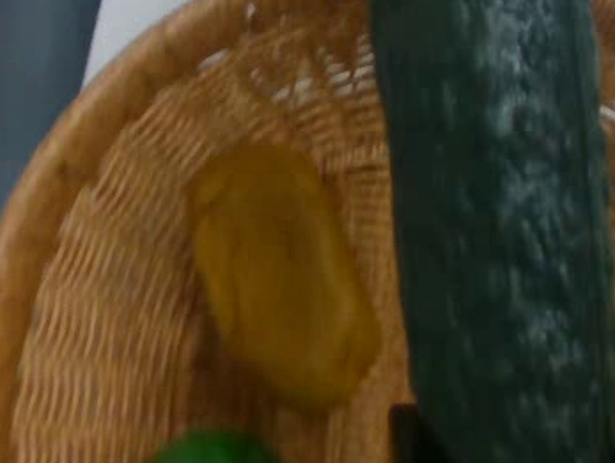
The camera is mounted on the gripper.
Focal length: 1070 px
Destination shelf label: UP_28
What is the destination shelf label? The destination shelf label is UP_28.
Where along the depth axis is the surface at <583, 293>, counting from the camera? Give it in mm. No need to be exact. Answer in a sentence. Relative to the camera, the surface at <583, 293> sits at a depth of 141 mm.
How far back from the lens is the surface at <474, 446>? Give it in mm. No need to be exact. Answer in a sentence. The surface at <474, 446> lies at roughly 141 mm from the camera.
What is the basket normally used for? Holding or carrying things
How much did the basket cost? Can't tell from the photo
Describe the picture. A woven basket holds a long dark green cucumber-like item, a yellowish-brown lumpy item and a bright green item partly in view.
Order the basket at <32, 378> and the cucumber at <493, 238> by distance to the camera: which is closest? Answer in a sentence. Comparing the basket at <32, 378> with the cucumber at <493, 238>, the nearer to the camera is the cucumber.
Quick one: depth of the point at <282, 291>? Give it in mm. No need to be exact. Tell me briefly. The point at <282, 291> sits 326 mm from the camera.
